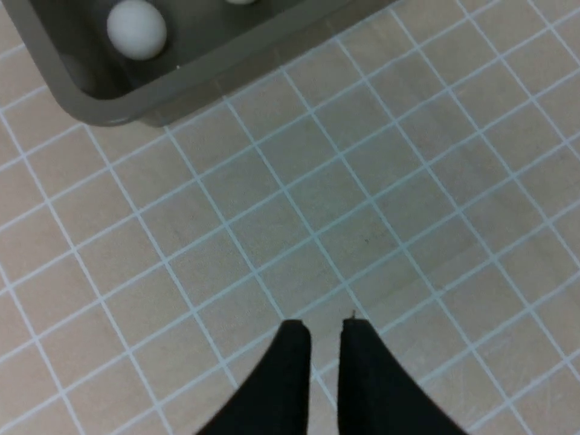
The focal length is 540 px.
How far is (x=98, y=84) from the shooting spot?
0.353m

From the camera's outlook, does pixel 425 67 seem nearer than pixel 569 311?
No

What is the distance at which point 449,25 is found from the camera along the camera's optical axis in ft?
1.368

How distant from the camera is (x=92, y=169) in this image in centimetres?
39.4

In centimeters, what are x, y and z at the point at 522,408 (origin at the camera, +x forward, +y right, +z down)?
(34.6, 15.0, 12.4)

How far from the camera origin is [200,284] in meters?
0.372

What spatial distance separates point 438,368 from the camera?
35.3 centimetres

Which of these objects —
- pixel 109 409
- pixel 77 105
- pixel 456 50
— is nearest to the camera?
pixel 77 105

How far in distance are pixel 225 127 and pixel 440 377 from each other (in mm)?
229

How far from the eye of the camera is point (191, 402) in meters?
0.352

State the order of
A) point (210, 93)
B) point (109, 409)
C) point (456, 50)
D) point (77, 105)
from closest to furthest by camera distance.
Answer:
point (77, 105) → point (109, 409) → point (210, 93) → point (456, 50)

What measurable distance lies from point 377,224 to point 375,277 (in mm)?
38

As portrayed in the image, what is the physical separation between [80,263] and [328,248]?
169 mm

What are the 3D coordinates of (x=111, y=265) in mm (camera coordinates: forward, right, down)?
(377, -121, 33)

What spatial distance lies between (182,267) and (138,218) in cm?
4.8

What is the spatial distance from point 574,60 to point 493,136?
91mm

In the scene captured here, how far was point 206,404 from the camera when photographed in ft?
1.153

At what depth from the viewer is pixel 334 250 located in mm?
375

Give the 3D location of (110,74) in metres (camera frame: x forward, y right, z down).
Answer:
(0.397, -0.128, -0.102)

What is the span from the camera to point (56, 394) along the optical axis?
14.01 inches

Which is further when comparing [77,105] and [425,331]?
[425,331]

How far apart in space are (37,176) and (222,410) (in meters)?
0.360

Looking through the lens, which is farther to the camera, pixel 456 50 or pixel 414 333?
pixel 456 50
